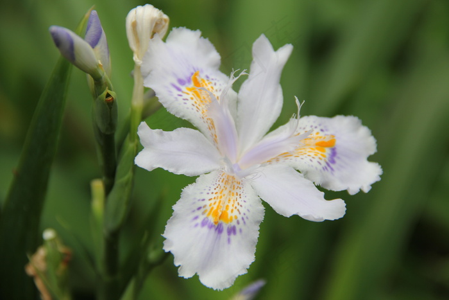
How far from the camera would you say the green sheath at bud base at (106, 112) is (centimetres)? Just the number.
15.0
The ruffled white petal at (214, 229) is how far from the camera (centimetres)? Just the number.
15.3
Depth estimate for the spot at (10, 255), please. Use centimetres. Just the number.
18.8
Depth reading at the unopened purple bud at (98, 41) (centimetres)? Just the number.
15.6
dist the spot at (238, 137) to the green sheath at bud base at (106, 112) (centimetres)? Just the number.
3.5
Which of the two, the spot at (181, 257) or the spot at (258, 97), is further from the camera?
spot at (258, 97)
